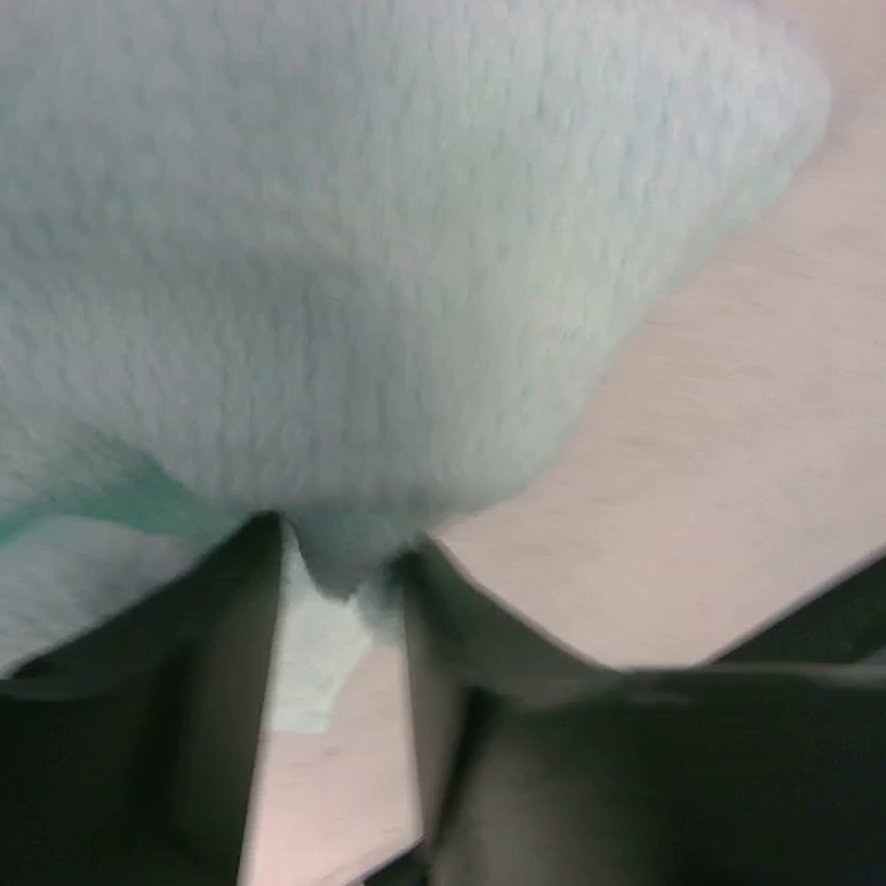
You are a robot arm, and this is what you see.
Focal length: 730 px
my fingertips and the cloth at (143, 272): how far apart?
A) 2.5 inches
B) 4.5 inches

A) 2.5 inches

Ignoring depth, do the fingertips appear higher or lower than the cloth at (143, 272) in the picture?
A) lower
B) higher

A) lower

